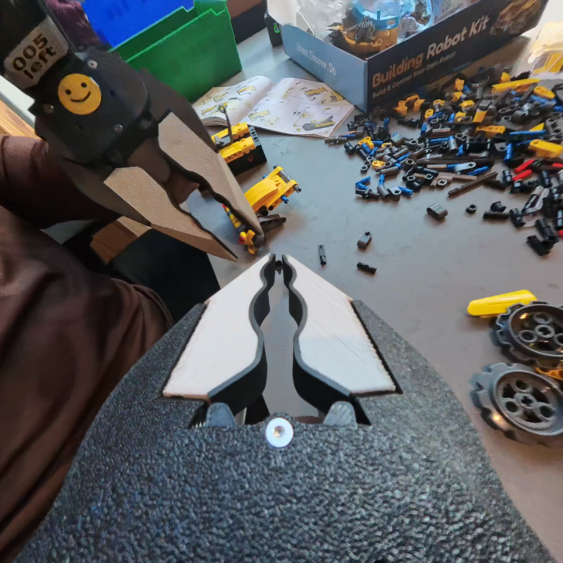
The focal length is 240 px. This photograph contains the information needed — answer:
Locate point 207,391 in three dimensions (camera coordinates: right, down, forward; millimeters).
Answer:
(-20, 30, 64)

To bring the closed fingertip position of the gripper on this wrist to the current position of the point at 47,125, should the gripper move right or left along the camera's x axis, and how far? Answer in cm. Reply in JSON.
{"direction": "left", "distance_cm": 14.9}

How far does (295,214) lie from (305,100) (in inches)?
9.33

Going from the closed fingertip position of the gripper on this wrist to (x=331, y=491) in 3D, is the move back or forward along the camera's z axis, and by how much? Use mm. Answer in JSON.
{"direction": "back", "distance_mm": 109}

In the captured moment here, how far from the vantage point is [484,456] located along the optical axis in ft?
0.170

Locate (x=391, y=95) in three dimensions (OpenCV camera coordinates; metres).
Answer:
(0.138, -0.234, 0.298)

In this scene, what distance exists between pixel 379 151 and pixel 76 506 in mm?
325

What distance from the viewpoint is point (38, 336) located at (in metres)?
0.225

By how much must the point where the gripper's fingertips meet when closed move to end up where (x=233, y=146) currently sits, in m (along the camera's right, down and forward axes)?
(-0.062, -0.162, 0.155)

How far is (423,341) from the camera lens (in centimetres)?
16.3

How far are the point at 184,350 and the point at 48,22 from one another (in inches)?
7.41

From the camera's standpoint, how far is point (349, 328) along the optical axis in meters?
0.084

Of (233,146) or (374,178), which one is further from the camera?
(233,146)

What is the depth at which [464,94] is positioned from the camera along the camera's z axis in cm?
26.2

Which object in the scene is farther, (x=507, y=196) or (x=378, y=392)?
(x=507, y=196)

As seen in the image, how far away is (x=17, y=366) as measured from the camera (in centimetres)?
20.4

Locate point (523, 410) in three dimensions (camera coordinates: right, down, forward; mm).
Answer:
(127, 68, 124)

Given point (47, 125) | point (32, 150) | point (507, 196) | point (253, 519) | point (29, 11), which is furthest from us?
point (32, 150)

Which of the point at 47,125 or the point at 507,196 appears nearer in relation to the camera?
the point at 47,125

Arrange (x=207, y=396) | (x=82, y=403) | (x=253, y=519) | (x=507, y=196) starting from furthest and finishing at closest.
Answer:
(x=82, y=403) → (x=507, y=196) → (x=207, y=396) → (x=253, y=519)

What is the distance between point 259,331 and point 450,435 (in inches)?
2.29

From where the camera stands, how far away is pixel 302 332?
8.3cm

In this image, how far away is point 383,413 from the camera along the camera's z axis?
59 mm

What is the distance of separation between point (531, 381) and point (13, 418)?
1.188 feet

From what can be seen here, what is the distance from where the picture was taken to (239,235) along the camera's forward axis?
0.270m

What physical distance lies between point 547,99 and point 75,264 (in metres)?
0.560

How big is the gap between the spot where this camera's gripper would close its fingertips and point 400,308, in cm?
10.0
